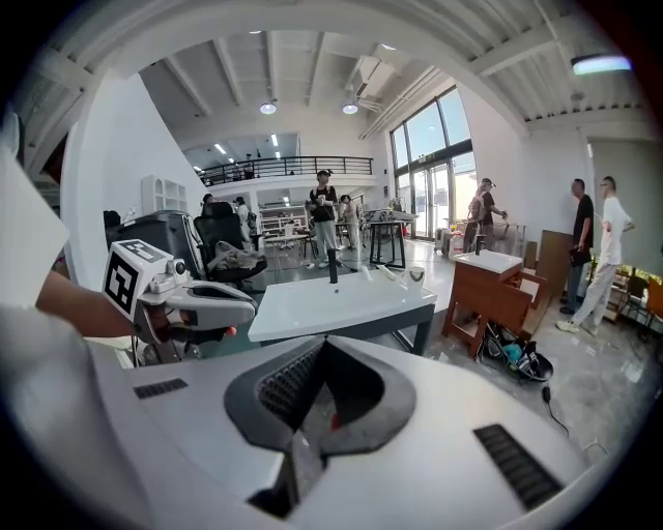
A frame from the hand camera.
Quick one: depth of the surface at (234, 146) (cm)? roughly 527.7 centimetres
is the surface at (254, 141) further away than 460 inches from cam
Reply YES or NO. NO
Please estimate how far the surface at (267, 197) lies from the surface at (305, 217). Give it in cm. roughly 182.7 centimetres
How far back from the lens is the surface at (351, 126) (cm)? roughly 558.6 centimetres
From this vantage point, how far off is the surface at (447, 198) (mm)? roughly 3551 millimetres
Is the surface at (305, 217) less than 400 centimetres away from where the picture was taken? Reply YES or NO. NO
